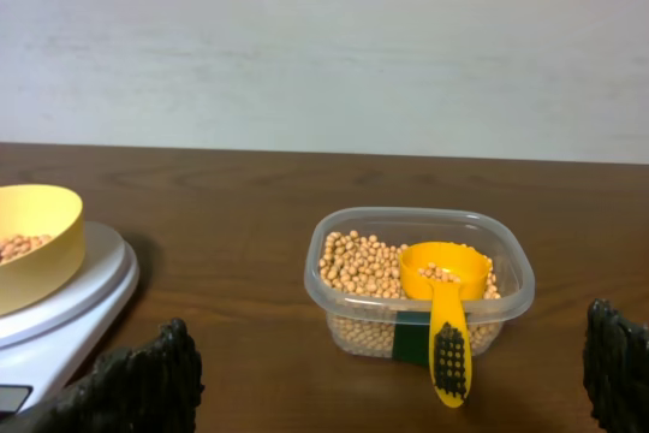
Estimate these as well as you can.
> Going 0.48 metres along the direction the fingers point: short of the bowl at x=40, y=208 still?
no
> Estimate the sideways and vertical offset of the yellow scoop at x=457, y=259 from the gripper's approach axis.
right by 0.061 metres, down by 0.092 metres
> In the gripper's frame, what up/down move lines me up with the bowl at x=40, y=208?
down by 0.055 metres
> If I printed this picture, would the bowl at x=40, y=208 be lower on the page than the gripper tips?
no
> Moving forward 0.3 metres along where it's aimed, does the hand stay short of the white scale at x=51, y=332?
no
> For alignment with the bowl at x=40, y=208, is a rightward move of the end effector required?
no
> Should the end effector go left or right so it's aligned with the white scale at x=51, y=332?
left
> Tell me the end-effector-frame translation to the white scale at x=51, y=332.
left by 0.229 metres, down by 0.114 metres, forward by 0.136 metres
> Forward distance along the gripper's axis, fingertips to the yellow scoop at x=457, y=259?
0.199 metres
